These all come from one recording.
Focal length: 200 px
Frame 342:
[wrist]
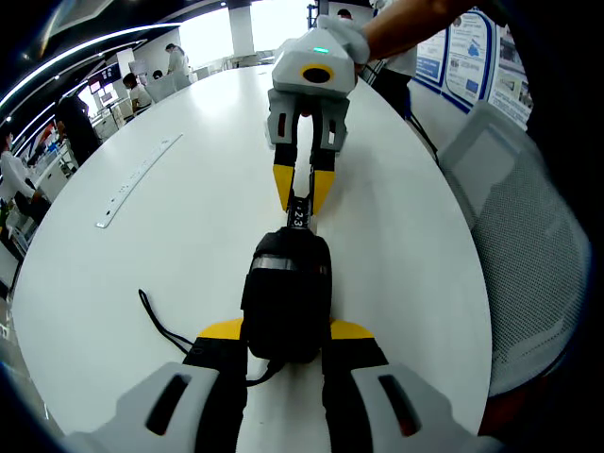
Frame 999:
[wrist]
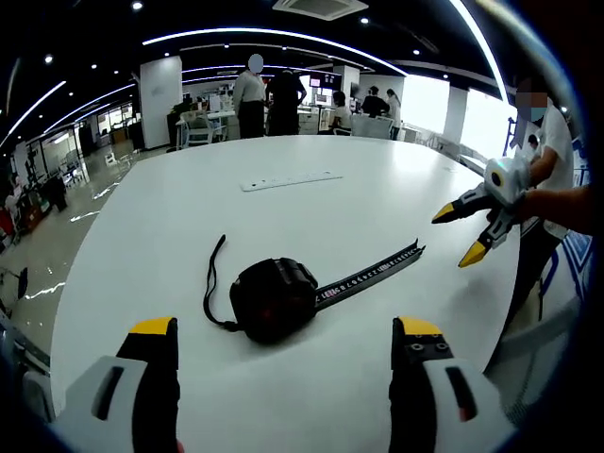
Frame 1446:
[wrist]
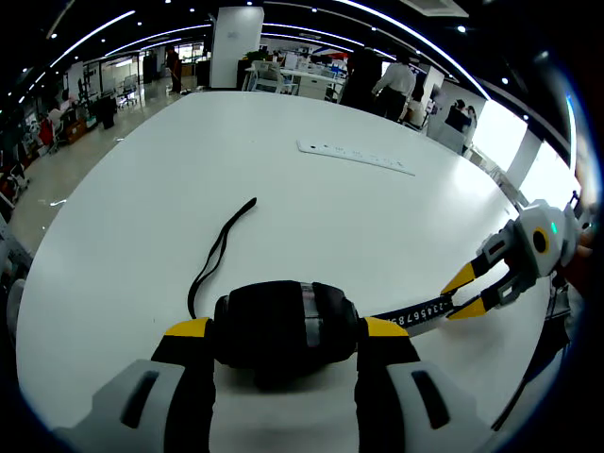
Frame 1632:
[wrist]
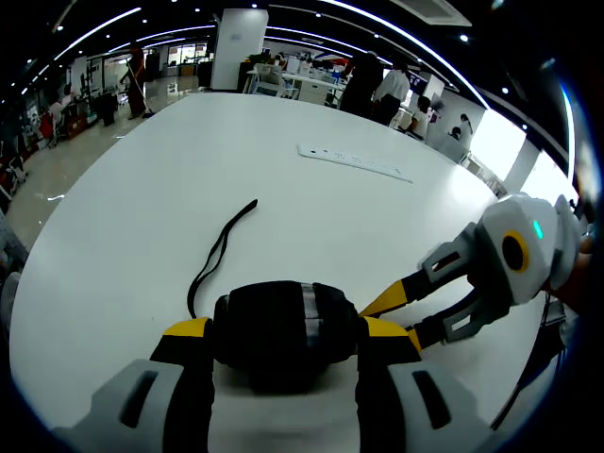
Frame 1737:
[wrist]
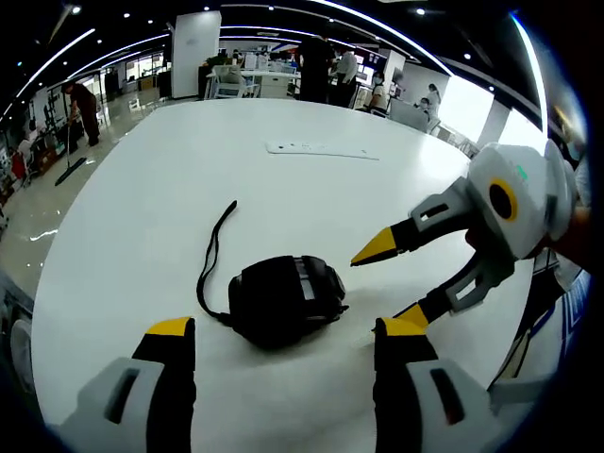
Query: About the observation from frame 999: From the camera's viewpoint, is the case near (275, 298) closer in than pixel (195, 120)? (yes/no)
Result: yes
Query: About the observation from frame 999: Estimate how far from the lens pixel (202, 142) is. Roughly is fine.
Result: 2488 mm
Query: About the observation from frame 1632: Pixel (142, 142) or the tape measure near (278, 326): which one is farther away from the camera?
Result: pixel (142, 142)
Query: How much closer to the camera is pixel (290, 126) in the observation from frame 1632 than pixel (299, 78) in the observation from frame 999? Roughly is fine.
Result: 1920 mm
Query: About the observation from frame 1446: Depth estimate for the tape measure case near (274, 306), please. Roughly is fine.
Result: 83 mm
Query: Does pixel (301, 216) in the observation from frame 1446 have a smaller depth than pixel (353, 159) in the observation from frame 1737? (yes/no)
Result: yes
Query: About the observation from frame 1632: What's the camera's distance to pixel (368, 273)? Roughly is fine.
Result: 209 mm
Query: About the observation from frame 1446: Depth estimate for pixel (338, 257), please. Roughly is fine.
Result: 210 mm
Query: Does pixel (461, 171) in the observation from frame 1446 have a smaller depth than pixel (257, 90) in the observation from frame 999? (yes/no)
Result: yes
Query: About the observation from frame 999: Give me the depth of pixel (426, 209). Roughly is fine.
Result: 451 mm
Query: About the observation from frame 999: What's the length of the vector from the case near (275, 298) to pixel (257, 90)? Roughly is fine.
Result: 2556 mm
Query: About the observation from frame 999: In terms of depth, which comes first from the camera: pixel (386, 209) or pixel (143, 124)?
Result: pixel (386, 209)
